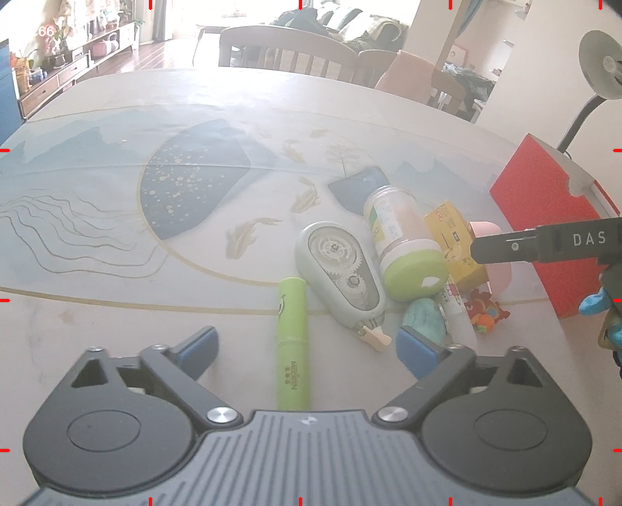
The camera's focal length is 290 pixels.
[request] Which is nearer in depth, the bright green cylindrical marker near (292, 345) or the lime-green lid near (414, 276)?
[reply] bright green cylindrical marker
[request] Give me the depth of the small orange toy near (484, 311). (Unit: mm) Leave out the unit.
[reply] 196
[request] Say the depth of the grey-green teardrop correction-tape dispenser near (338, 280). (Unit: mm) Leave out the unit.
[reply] 183
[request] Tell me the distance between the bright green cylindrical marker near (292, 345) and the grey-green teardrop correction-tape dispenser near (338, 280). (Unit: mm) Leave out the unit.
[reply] 54
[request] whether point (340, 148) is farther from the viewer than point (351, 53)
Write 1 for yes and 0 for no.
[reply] 0
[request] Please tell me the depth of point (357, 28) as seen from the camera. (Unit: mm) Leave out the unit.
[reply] 1675
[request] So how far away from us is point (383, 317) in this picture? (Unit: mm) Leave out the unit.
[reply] 177
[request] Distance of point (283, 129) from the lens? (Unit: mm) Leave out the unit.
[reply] 315
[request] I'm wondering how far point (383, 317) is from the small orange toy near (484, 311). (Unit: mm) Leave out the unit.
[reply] 93
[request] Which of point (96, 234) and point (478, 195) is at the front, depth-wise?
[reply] point (96, 234)
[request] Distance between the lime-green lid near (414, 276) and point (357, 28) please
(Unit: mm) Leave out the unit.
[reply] 2328
